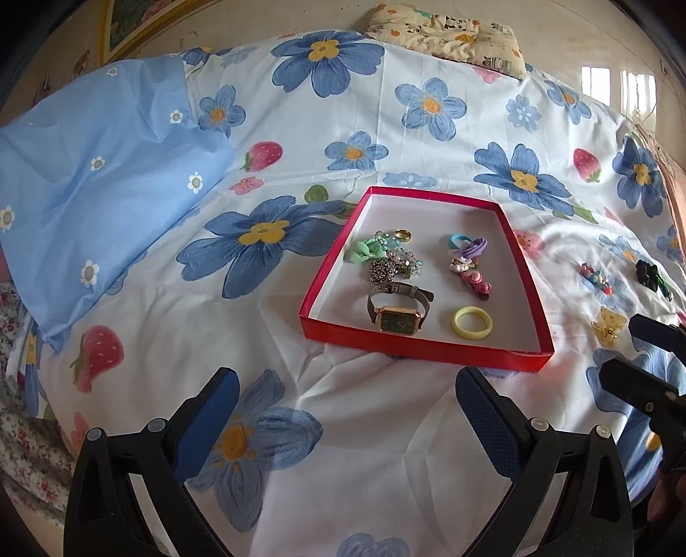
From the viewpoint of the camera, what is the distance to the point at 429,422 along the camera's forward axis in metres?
0.160

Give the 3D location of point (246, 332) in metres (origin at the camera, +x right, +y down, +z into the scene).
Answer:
(-0.103, 0.040, 0.255)

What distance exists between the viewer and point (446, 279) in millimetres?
274

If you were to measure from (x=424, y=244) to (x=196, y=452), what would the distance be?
0.321m

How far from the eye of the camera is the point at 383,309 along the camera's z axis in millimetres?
221

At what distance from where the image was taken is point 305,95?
51.2 centimetres

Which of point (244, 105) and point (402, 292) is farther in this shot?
point (244, 105)

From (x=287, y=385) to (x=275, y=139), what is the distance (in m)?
0.622

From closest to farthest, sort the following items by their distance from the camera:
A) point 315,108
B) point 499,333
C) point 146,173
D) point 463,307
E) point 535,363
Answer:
point 535,363 < point 499,333 < point 463,307 < point 146,173 < point 315,108

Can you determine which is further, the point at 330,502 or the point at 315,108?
the point at 315,108

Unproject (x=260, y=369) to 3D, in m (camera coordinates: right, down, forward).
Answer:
(-0.078, 0.069, 0.222)

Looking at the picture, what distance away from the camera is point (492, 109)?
19.14 inches

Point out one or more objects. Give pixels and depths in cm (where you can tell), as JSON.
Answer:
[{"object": "red tray", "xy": [422, 345], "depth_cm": 19.6}, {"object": "gold ring", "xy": [403, 234]}, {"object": "wristwatch", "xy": [396, 315], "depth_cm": 21.9}, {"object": "yellow ring-shaped band", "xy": [471, 322]}, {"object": "pink clip", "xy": [477, 282], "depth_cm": 25.5}]

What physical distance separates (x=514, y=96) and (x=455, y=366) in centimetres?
73.1

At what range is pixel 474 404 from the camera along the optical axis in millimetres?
91

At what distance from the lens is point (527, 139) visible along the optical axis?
1.642 feet

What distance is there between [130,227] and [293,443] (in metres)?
0.481

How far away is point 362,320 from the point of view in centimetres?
23.8
